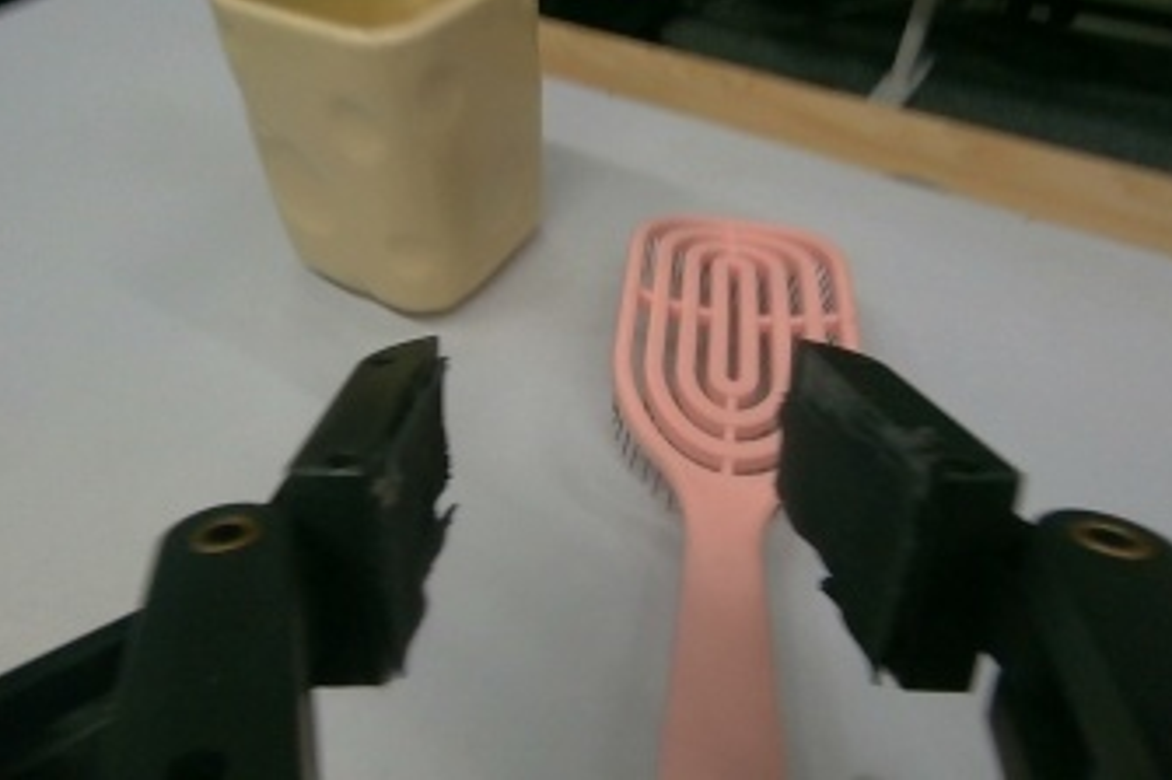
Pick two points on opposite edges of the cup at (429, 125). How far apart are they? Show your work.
Physical span ≈ 9.6 cm
Edge pixels: (254, 131), (537, 122)
Span in the image = √((537 - 254)² + (131 - 122)²) = 283 px
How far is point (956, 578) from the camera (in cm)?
7.1
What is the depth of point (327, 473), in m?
0.070
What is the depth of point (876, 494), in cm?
7.6
